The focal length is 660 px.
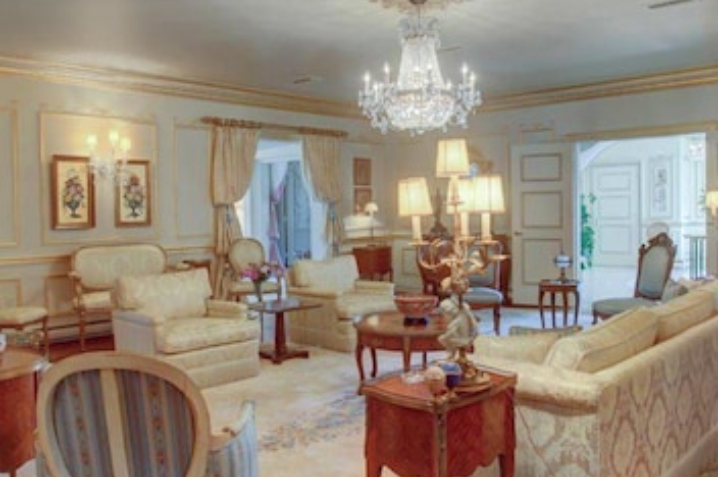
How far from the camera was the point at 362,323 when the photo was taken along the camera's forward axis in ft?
15.9

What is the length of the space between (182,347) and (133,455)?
2.90m

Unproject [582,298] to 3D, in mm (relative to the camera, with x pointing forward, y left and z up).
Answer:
(8903, -3014, -807)

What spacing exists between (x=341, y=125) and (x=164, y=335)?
521cm

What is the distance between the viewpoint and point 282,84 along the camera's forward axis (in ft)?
25.6

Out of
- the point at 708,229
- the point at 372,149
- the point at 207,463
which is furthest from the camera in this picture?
the point at 372,149

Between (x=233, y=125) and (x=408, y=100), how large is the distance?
370 cm

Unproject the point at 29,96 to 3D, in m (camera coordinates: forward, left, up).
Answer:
(6.47, 3.25, 1.40)

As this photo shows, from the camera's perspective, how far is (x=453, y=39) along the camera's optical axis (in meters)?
5.69

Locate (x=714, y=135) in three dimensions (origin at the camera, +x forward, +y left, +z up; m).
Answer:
(7.22, -3.92, 1.14)

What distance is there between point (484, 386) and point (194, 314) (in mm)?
3789

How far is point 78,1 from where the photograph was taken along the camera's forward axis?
4.53 metres

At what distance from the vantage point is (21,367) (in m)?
2.72

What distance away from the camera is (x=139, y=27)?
5.23 metres

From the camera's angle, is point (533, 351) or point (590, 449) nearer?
point (590, 449)

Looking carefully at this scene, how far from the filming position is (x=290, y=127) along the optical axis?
8.74 metres

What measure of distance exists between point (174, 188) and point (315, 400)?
3894 mm

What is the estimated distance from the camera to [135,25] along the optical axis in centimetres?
517

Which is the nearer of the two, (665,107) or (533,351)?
(533,351)

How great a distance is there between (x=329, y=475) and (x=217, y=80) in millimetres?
5359

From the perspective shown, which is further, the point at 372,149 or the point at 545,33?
the point at 372,149

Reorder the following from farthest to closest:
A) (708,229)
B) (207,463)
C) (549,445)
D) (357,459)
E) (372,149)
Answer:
(372,149) > (708,229) > (357,459) > (549,445) > (207,463)

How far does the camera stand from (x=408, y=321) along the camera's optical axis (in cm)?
481
